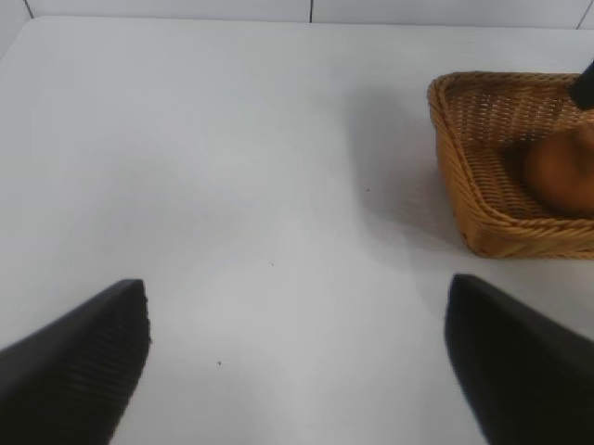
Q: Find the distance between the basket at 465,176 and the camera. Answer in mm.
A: about 394 mm
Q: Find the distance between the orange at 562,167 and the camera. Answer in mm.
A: about 435 mm
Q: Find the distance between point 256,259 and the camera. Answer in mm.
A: about 428 mm
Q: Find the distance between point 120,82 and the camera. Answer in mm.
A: about 574 mm
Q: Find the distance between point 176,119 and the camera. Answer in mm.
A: about 538 mm
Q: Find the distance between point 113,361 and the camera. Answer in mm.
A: about 103 mm
